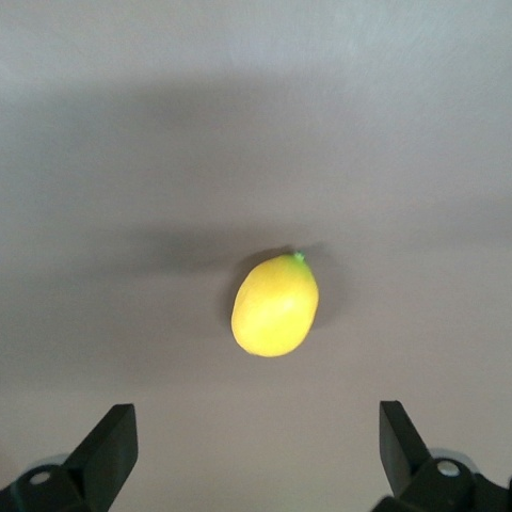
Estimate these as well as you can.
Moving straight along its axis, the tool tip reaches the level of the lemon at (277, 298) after 13.6 centimetres.
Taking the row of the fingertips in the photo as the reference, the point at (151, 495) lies below it.
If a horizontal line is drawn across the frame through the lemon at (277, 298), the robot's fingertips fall below it.
